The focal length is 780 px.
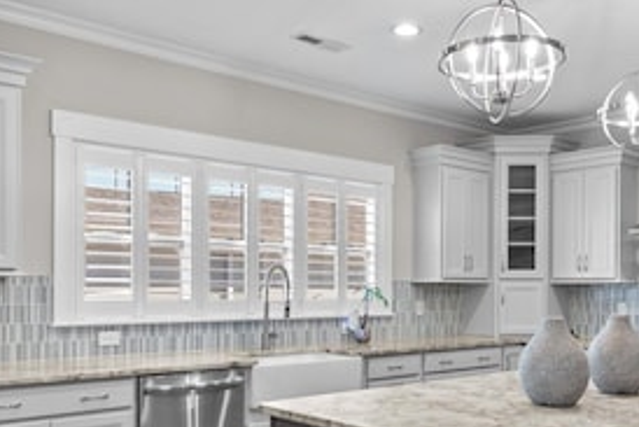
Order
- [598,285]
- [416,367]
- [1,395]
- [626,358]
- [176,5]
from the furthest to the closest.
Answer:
[598,285], [416,367], [176,5], [1,395], [626,358]

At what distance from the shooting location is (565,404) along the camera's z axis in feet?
8.08

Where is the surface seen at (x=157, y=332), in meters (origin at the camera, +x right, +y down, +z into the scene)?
(-0.93, 0.70, 4.56)

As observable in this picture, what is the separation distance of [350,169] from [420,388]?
281cm

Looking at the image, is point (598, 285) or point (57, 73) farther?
point (598, 285)

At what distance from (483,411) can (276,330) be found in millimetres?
2815

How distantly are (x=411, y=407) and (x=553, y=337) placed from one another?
0.53 metres

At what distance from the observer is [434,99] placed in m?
5.75

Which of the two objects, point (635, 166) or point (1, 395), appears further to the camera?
point (635, 166)

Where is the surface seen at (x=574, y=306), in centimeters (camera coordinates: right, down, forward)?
(212, 78, 625)

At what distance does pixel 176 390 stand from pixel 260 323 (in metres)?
1.14

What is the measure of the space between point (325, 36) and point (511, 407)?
8.58ft

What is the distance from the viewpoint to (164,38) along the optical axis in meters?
4.57

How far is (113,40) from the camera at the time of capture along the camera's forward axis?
14.8 ft

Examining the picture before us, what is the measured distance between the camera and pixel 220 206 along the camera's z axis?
4.88 m

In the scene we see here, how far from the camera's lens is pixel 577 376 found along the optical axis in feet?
8.04

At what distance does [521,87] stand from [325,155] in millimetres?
2988

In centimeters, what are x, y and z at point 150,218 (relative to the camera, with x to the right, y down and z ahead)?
(-96, 4, 459)

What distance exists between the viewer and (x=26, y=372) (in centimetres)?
367

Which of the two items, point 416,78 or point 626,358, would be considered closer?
point 626,358

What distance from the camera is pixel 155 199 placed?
4.61 m

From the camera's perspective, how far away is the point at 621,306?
5.94 m

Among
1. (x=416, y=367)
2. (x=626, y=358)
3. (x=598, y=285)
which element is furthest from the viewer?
(x=598, y=285)
